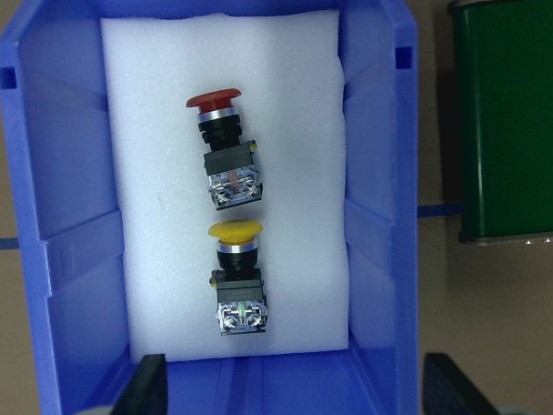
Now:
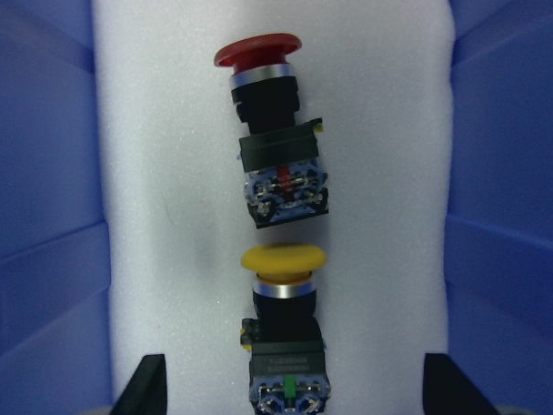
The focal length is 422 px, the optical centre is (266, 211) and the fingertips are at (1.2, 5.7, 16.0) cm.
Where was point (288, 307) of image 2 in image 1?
[239, 258]
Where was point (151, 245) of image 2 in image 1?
[150, 224]
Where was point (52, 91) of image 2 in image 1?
[83, 129]
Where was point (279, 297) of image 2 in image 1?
[233, 252]
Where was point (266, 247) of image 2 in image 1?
[225, 223]
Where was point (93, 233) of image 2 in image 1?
[112, 217]
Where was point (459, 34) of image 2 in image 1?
[347, 80]
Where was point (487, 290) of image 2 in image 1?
[362, 247]
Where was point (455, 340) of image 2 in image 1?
[351, 281]
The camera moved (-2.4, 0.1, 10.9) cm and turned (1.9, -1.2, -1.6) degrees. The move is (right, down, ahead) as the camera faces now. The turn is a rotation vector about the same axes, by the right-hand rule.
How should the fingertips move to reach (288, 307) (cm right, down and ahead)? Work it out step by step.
In image 1: (239, 258)
Lens distortion: small
With the camera's turn undone = (239, 258) rotated by (-1.9, 1.2, 1.6) degrees = (246, 272)
Shift in x = 246 - 288 = -42 px
Pixels from centre = 246 - 266 = -20 px
Depth = (focal length * move right - pixels from centre * move ahead) / shift = (422 * (-2.4) - (-20) * 10.9) / (-42) = (-1012.8 - (-218)) / (-42) = -794.8 / (-42) = 18.9 cm
Right of the camera = (x - centre x) * depth / focal length = (288 - 266) * 18.9 / 422 = 1.0 cm
Down from the camera = (y - centre y) * depth / focal length = (307 - 211) * 18.9 / 422 = 4.3 cm
Offset = (right, down, depth) - fingertips = (1.0, 4.3, 18.9) - (1.2, 5.7, 16.0) = (-0.2, -1.4, 2.9) cm
Is that point where the fingertips would close? no
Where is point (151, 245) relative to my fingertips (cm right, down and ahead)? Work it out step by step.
In image 1: (150, 224)
Lens distortion: small
With the camera's turn undone = (150, 224) rotated by (-1.9, 1.2, 1.6) degrees = (159, 235)
Shift in y = 235 - 245 = -10 px
Pixels from centre = 235 - 211 = 24 px
Depth = (focal length * move down - pixels from centre * move ahead) / shift = (422 * 0.1 - 24 * 10.9) / (-10) = (42.2 - 261.6) / (-10) = -219.4 / (-10) = 21.9 cm
Right of the camera = (x - centre x) * depth / focal length = (151 - 266) * 21.9 / 422 = -6.0 cm
Down from the camera = (y - centre y) * depth / focal length = (245 - 211) * 21.9 / 422 = 1.8 cm
Offset = (right, down, depth) - fingertips = (-6.0, 1.8, 21.9) - (1.2, 5.7, 16.0) = (-7.2, -3.9, 5.9) cm
Is that point where the fingertips would close? no
